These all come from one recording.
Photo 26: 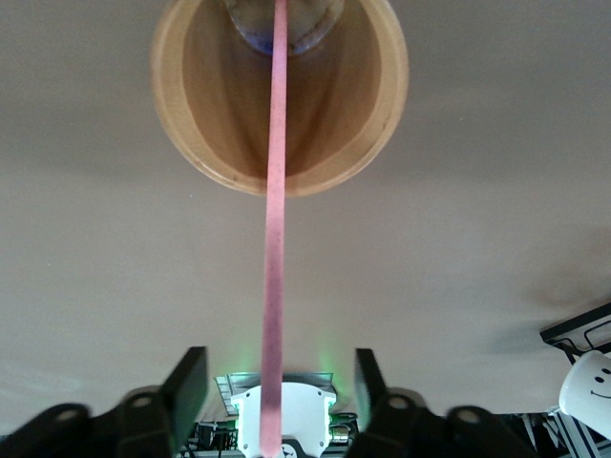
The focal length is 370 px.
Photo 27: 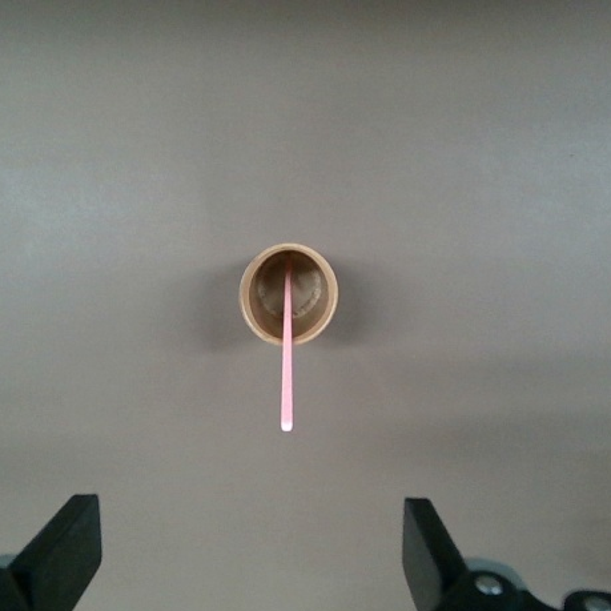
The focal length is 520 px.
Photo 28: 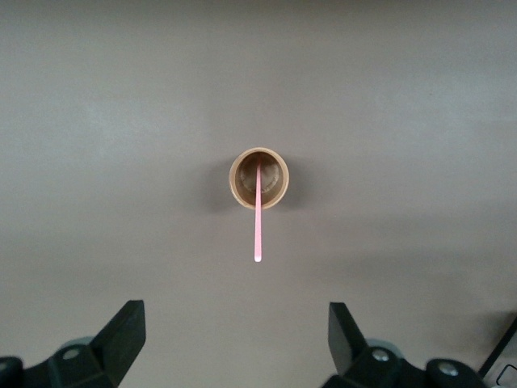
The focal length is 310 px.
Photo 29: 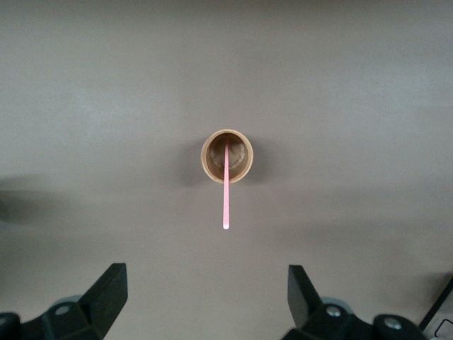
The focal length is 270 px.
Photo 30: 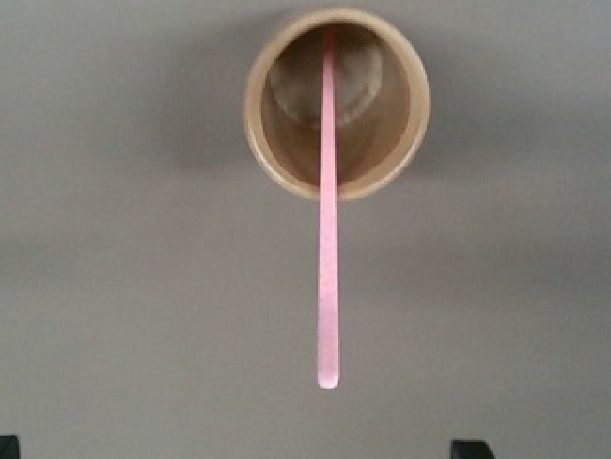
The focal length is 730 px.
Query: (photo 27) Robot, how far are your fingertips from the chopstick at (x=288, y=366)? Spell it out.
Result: Twenty-four centimetres
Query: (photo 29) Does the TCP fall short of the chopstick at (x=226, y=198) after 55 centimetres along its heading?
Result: No
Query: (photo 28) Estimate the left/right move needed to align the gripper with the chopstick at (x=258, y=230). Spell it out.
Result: Right: one centimetre
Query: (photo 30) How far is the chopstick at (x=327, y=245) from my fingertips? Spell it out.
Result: Fourteen centimetres
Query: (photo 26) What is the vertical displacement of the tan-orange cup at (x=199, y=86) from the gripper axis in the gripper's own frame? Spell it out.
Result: Up: twelve centimetres
